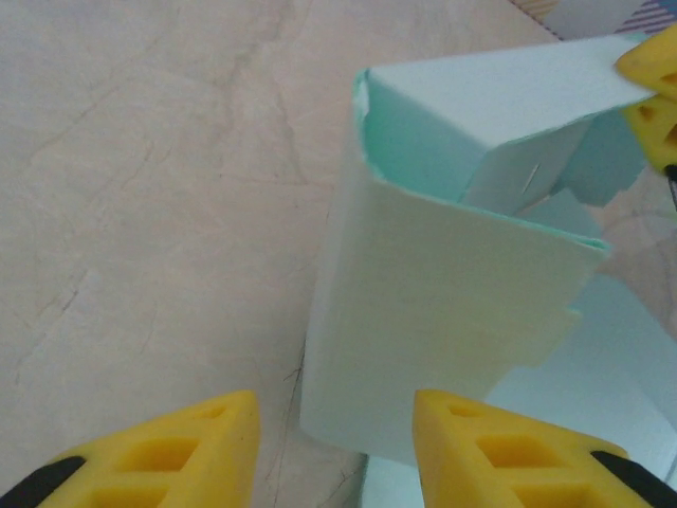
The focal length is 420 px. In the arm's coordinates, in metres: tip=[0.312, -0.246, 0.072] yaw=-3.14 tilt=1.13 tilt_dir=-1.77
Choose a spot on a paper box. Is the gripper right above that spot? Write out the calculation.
Paper box: pixel (445, 291)
Going straight down, the gripper lands at: (268, 457)
Gap right in the image ≈ 0.009 m
Gap up in the image ≈ 0.015 m
Image right, in the arm's axes = (cos(yaw), sin(yaw)) = (cos(-3.14), sin(-3.14)) = (-1.000, -0.002)
Image up, in the arm's axes = (-sin(yaw), cos(yaw)) = (0.002, -1.000)
Move = gap right · image right + gap up · image up = 0.009 · (-1.000, -0.002) + 0.015 · (0.002, -1.000) = (-0.009, -0.015) m
Goal = tip + move = (0.312, -0.246) + (-0.009, -0.015) = (0.303, -0.261) m
Length of the move = √((-0.009)² + (-0.015)²) = 0.017 m
Lined up (within 0.02 m)? 0.017 < 0.02, so yes
